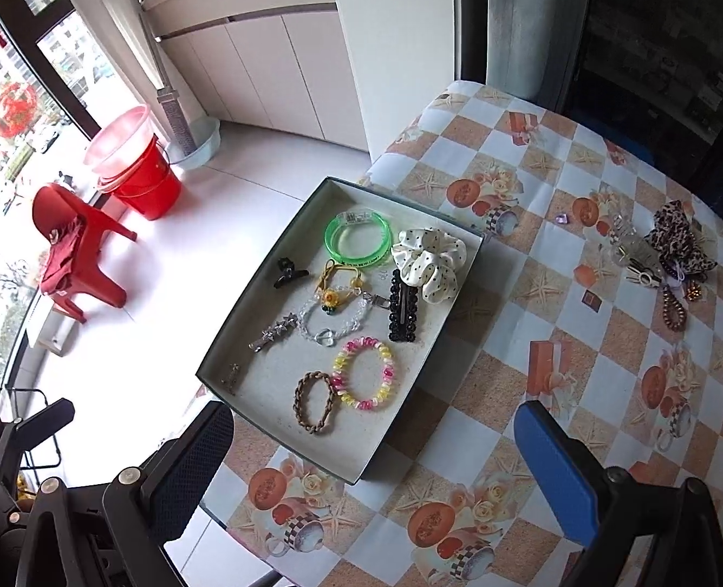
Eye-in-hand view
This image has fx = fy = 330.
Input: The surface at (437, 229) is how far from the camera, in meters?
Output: 0.379 meters
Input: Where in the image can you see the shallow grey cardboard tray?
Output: (367, 432)
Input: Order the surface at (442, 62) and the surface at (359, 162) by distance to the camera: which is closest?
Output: the surface at (442, 62)
